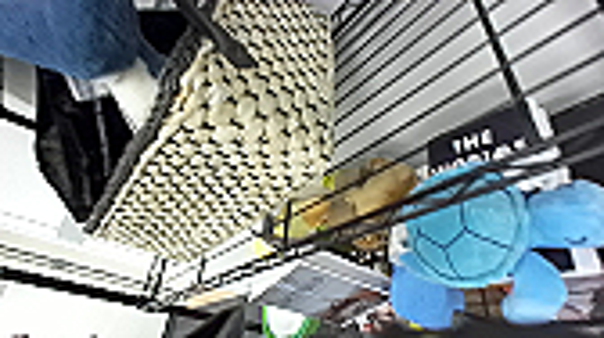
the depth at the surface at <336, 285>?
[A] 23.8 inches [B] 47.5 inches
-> [A] 23.8 inches
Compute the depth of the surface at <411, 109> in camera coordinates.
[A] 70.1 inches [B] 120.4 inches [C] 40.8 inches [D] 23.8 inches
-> [D] 23.8 inches
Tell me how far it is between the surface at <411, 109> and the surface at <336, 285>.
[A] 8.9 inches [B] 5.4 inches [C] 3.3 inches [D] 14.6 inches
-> [D] 14.6 inches
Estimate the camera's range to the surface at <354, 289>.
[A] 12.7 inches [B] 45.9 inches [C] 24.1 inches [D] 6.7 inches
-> [C] 24.1 inches
